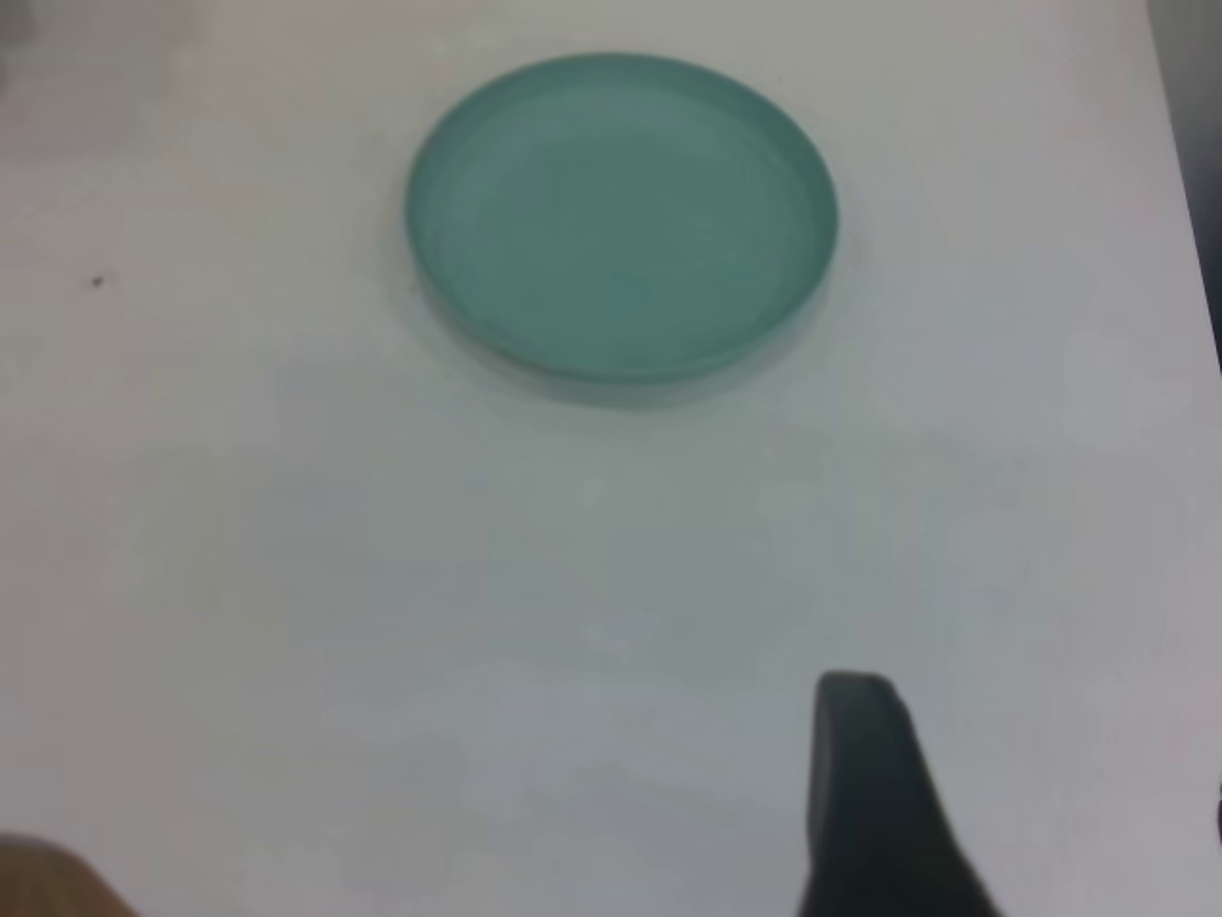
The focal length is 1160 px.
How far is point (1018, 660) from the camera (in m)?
0.459
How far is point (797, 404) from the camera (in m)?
0.515
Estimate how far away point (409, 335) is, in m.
0.525
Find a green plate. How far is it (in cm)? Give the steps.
Pixel: (621, 214)
Opposite edges: (407, 217), (837, 217)
Size in the image = 837 - 407 = 430 px
True size ≈ 20.0 cm
Depth = focal length · true size / size in the image = 1160 · 20.0 / 430 = 54.0 cm
